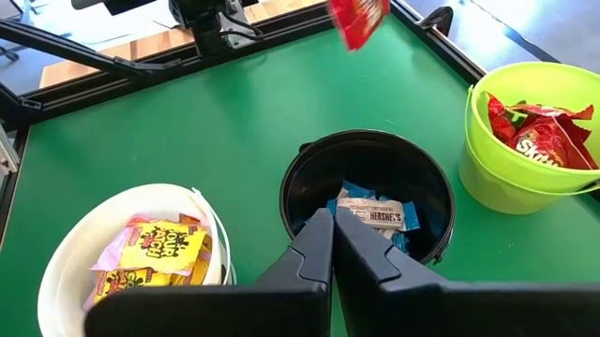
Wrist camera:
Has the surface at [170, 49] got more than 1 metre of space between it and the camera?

no

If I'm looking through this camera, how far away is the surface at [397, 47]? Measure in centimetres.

55.4 centimetres

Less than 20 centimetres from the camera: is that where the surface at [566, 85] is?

no

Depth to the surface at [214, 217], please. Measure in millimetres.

283 millimetres

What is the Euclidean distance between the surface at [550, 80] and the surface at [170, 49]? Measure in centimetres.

62.3 centimetres

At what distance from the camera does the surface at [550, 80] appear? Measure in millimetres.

333 millimetres

